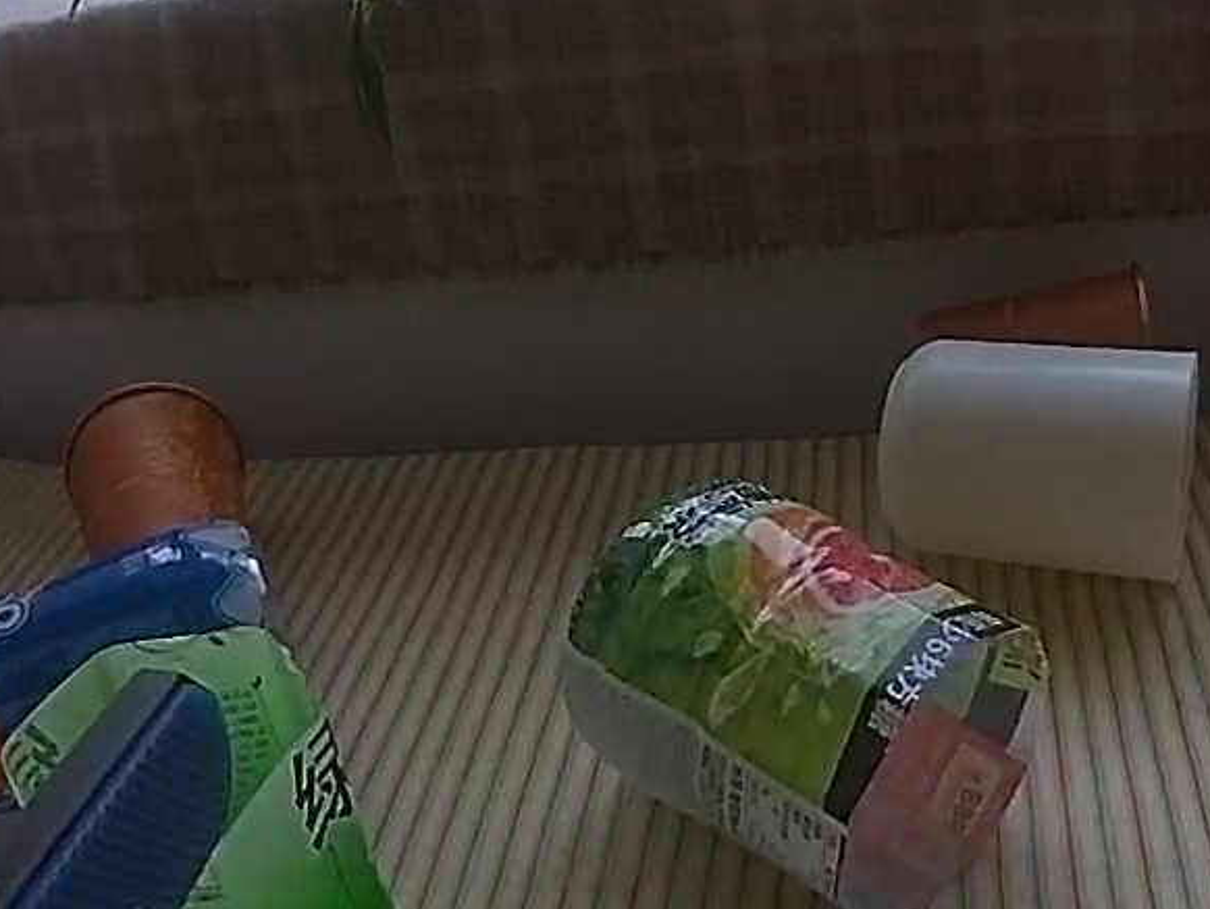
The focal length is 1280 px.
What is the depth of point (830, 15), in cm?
48.2
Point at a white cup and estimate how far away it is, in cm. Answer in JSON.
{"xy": [1040, 456], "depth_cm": 37.9}
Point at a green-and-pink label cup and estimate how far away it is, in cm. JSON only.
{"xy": [813, 733], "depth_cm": 26.1}
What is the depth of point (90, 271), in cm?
53.7
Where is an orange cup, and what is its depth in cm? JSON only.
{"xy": [1048, 304], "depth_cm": 45.2}
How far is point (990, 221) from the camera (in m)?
0.51
